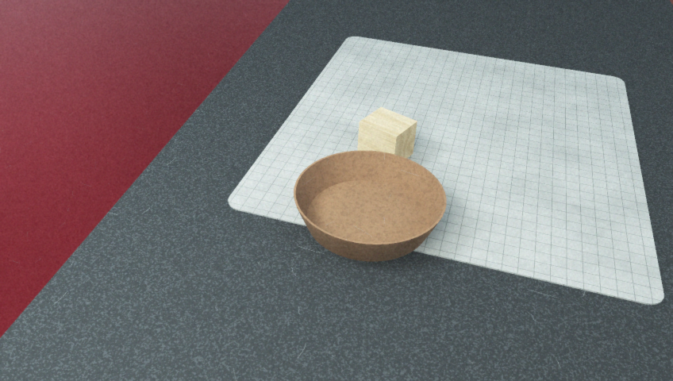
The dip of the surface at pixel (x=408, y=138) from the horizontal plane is 90°.
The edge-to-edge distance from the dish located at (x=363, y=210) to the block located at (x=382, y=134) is 1.7 centimeters.
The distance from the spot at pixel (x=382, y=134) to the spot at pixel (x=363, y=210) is 9.3 centimeters.
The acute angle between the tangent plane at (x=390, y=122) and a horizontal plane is 0°.
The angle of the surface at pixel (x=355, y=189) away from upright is 90°.
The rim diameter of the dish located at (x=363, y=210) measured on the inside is 13.7 centimeters.
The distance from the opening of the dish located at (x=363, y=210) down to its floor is 2.9 centimeters.
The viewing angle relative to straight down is 53°.
